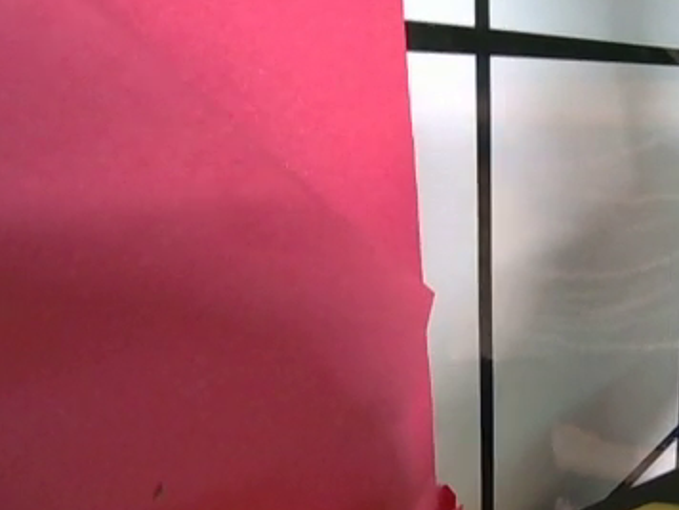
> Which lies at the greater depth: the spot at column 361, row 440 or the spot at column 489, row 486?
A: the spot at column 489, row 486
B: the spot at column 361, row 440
A: the spot at column 489, row 486
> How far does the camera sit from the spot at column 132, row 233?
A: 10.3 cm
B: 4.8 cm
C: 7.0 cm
C: 7.0 cm
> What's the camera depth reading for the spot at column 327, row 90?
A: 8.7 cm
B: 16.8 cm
A: 8.7 cm
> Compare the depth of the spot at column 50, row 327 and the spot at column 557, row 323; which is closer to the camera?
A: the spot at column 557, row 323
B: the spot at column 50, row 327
B: the spot at column 50, row 327
